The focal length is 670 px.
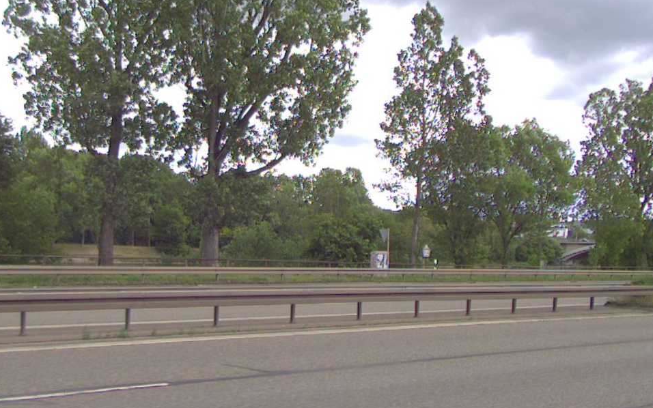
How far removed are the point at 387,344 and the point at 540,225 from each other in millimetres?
60150

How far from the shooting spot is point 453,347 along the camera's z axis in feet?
37.1

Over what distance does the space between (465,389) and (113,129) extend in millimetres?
32253

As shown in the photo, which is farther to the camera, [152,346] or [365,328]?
[365,328]

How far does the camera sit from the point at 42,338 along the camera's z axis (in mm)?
10096

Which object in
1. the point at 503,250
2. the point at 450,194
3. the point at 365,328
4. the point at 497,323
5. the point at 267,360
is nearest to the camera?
the point at 267,360

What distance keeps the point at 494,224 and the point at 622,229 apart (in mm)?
19491

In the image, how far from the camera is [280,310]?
1637cm

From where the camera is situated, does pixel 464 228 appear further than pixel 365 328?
Yes

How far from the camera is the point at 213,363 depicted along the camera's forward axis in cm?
856

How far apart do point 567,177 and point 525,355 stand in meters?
58.8

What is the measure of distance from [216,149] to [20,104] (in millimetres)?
11310

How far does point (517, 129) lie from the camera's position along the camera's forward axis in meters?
60.7

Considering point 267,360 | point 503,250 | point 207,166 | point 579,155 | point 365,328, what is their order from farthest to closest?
point 579,155, point 503,250, point 207,166, point 365,328, point 267,360

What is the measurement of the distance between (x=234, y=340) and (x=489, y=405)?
499 cm

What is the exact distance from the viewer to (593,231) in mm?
72824

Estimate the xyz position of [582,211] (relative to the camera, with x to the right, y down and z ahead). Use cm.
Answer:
(2546, 94, 7400)

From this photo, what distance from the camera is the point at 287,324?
44.6 feet

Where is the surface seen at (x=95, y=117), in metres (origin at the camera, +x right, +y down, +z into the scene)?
(-12.06, -4.46, 34.26)

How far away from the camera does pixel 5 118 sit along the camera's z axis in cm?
3082

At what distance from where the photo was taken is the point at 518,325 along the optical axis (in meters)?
15.3

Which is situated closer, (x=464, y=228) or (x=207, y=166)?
(x=207, y=166)

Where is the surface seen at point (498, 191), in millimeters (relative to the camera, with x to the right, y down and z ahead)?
(12580, -793, 53660)
